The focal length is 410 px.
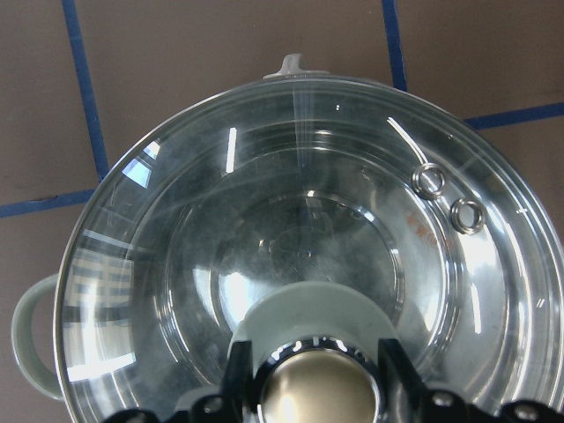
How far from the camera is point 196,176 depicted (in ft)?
0.72

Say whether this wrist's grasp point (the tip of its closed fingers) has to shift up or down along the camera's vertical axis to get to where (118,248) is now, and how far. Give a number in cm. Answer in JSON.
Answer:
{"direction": "up", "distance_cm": 4.0}

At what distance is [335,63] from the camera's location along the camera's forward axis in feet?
1.02

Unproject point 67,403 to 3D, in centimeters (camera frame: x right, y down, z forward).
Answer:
(-10.5, 9.3, 19.3)

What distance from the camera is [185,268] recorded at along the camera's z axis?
0.27 metres

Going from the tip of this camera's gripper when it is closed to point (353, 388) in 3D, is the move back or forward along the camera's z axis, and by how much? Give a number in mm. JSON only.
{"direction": "back", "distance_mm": 21}

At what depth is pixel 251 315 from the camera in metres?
0.17

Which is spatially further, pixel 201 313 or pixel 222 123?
pixel 201 313

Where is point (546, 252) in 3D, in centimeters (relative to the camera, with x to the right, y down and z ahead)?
(11.8, 2.0, 18.5)

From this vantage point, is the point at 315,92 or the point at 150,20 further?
the point at 150,20

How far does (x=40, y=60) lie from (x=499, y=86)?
1.161ft

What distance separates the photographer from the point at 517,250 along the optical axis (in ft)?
0.64

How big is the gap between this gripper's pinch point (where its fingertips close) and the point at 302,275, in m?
0.14

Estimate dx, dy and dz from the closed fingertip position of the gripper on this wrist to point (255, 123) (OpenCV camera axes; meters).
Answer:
(-0.027, -0.102, 0.041)

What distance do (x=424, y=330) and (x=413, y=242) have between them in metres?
0.06

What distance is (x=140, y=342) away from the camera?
0.23m

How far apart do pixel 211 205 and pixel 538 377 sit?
0.654 ft

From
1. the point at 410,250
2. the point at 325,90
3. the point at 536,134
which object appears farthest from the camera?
the point at 536,134

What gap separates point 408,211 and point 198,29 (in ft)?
0.68

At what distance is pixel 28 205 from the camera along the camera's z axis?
32.6 centimetres

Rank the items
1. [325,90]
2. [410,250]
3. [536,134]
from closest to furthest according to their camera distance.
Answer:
1. [325,90]
2. [410,250]
3. [536,134]

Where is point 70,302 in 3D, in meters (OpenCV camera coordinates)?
(-0.103, 0.044, 0.192)

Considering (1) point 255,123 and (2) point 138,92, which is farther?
(2) point 138,92

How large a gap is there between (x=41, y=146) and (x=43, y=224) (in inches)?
2.44

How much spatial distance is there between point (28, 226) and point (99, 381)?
0.18m

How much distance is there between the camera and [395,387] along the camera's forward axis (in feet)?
0.44

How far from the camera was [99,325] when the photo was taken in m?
0.21
